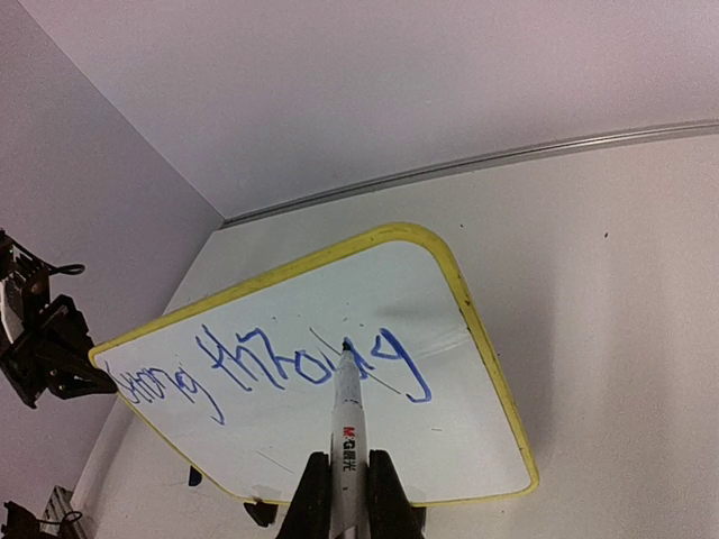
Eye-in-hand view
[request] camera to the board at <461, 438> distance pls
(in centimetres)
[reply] It's about 19.2 centimetres away.
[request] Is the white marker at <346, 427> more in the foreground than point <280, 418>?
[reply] yes
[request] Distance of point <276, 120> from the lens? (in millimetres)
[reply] About 622 millimetres from the camera.
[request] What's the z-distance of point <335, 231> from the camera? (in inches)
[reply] Its depth is about 23.2 inches.
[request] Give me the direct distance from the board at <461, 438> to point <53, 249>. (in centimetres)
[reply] Approximately 78.0 centimetres.
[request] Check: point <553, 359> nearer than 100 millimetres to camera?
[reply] no
